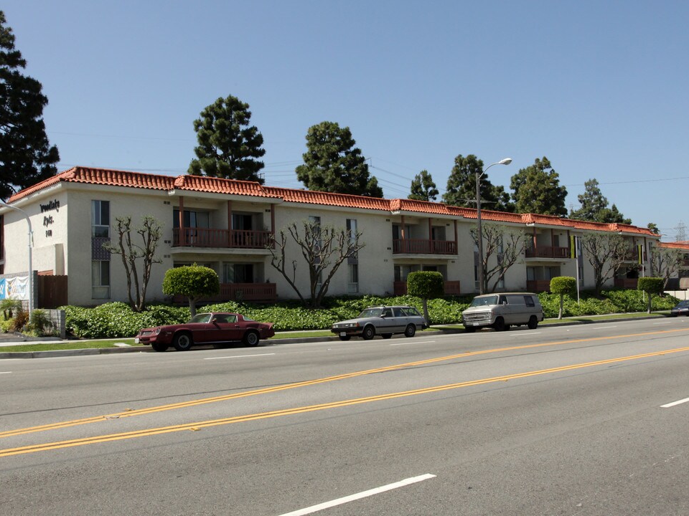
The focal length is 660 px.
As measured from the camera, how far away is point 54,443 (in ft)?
24.5

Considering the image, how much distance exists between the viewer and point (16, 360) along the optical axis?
18.7 meters

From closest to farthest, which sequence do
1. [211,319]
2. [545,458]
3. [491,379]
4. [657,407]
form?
[545,458]
[657,407]
[491,379]
[211,319]

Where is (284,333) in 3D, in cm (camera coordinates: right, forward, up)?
(-271, 2987, -343)

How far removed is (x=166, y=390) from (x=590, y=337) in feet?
58.0

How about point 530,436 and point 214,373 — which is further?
point 214,373

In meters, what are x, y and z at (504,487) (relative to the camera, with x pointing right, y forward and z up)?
(1.41, 5.83, -2.04)

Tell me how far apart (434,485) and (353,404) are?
423 centimetres

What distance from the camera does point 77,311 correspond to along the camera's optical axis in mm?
26976

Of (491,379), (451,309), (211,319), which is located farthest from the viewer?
(451,309)

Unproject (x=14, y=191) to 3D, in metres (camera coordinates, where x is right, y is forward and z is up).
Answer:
(-23.09, 46.30, 4.65)

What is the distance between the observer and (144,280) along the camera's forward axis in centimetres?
2917

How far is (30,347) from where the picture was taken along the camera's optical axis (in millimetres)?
21410

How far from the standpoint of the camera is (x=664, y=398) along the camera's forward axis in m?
10.6

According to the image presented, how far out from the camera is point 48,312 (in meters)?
25.9

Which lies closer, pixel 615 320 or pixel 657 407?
pixel 657 407

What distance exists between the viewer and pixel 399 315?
29.5 m

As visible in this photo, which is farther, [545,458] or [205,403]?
[205,403]

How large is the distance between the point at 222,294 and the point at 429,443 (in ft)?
90.4

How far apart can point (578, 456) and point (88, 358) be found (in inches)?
620

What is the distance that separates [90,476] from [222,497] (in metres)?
1.46

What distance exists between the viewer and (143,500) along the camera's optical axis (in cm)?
548

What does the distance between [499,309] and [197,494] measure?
28.0 m
